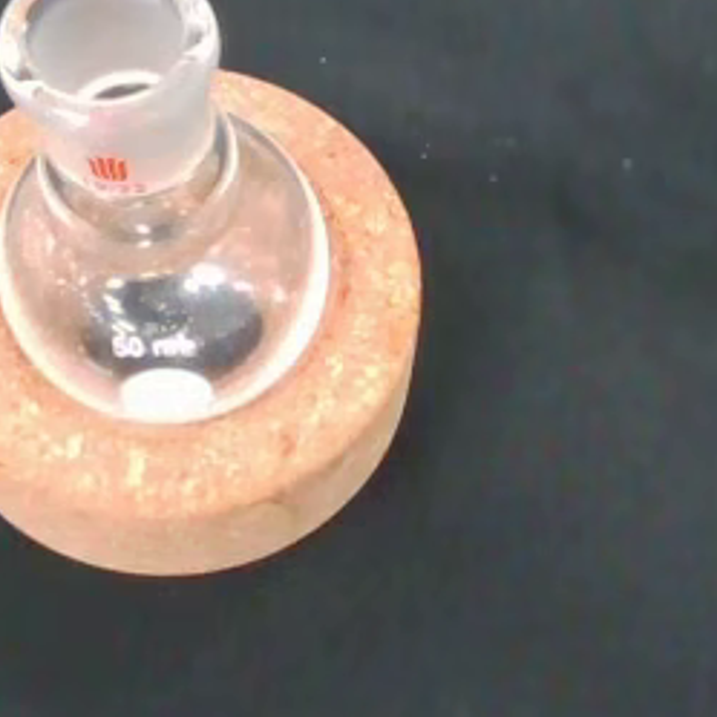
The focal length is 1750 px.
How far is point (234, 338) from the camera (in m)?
0.262
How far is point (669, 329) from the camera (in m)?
0.312
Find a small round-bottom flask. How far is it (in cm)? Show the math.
Location: (156, 234)
Edges: (16, 187), (313, 191)
Span in pixels = √((313 − 16)² + (191 − 187)²) = 297 px
True span ≈ 4.3 cm
Distance from the camera = focal length × true span ÷ span in pixels = 1750 × 4.3 ÷ 297 = 25.3 cm
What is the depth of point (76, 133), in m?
0.218
